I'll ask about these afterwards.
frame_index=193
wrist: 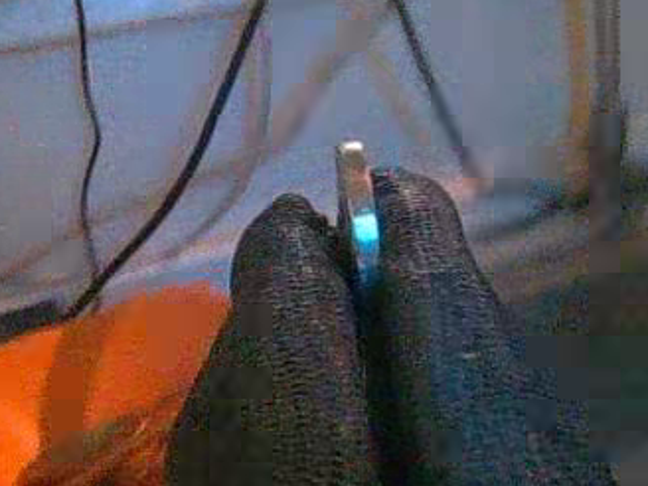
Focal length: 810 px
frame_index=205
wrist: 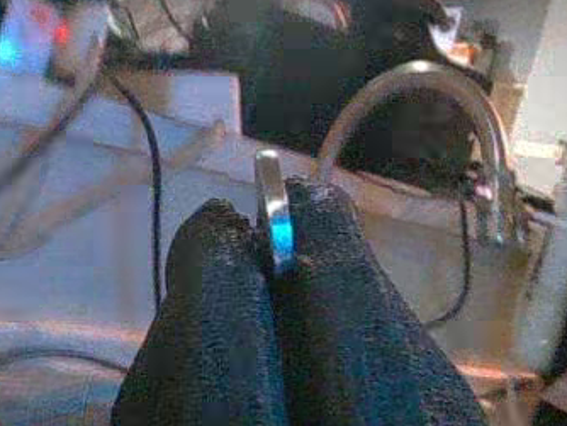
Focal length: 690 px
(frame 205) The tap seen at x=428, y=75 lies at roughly 49.5 centimeters from the camera.
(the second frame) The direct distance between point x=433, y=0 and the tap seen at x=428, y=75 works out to 32.3 centimeters.
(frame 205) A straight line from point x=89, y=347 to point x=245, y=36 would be 34.7 centimeters long.
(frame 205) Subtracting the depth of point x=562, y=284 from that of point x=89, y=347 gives -13.9 centimeters.
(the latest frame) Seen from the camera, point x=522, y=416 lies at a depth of 70.9 centimeters.
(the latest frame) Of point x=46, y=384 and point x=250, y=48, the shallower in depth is point x=46, y=384.
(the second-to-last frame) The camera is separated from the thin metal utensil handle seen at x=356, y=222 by 8.7 centimeters.
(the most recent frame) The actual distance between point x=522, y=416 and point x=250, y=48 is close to 45.5 centimeters.
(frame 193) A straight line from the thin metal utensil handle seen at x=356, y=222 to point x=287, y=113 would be 43.5 centimeters long.
